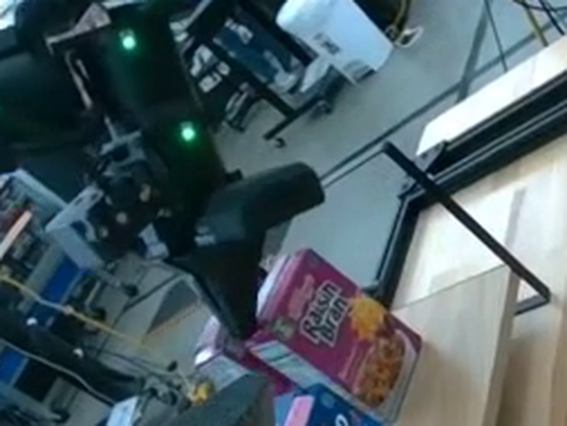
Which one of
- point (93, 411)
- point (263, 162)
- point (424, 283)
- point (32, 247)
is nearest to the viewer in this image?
point (424, 283)

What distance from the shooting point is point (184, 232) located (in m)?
0.458

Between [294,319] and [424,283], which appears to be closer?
[294,319]

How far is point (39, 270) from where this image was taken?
532.6 cm

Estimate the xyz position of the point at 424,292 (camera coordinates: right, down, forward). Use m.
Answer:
(0.135, 0.076, 0.678)

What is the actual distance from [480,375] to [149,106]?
26.7 cm

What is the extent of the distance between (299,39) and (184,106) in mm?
4309

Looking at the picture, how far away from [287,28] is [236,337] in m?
4.229

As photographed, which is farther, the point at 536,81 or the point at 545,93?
the point at 536,81

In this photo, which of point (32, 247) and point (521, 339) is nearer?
point (521, 339)

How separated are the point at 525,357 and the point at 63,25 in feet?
1.210

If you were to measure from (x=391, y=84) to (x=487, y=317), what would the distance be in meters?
3.723

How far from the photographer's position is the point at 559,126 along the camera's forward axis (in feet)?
2.144

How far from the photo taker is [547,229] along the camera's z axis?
583 mm

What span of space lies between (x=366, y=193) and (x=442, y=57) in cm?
88.0

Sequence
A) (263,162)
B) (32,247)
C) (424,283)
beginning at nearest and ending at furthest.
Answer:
(424,283) → (263,162) → (32,247)

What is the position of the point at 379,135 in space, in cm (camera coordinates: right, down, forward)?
(49.6, -38.6, 369.0)

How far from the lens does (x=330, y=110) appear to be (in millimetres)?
4707

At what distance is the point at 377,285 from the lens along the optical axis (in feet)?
2.360

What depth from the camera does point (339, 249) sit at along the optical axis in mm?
3197

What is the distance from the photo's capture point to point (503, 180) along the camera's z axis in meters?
0.693

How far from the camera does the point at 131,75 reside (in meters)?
0.437

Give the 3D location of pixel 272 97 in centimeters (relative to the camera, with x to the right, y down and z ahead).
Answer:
(-5.7, -76.9, 503.6)
